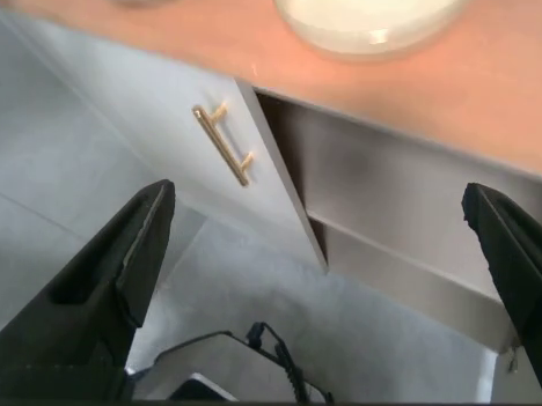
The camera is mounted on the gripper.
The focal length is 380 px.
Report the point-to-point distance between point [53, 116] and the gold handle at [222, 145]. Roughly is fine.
~37 centimeters

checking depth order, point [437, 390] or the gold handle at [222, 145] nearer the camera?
The gold handle at [222, 145]

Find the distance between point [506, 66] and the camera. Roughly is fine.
~21 centimeters

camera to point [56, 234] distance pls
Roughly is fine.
~77 centimeters

